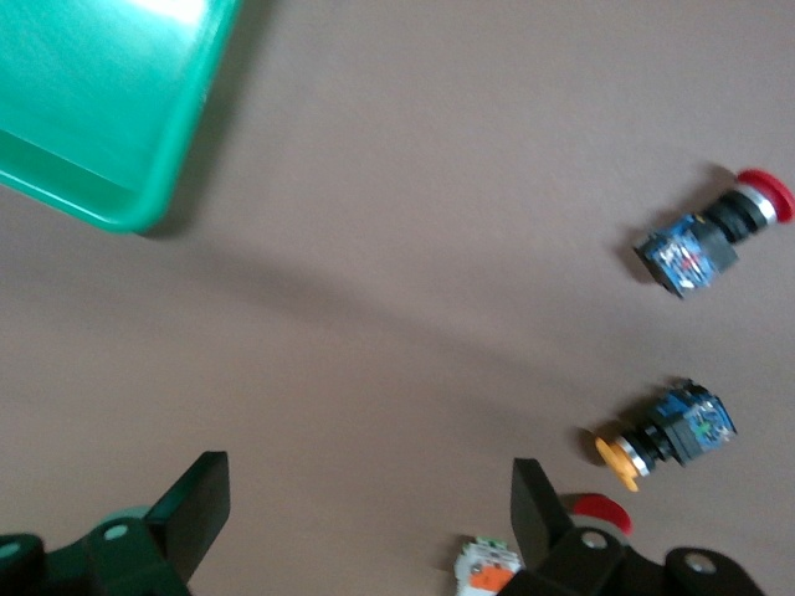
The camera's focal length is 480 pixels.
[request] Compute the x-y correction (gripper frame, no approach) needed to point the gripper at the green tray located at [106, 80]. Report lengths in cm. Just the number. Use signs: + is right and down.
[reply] -15.2, -17.6
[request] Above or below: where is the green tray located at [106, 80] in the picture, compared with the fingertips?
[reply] above
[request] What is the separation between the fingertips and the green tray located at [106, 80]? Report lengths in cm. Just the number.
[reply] 25.9
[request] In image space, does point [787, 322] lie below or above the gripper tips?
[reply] above
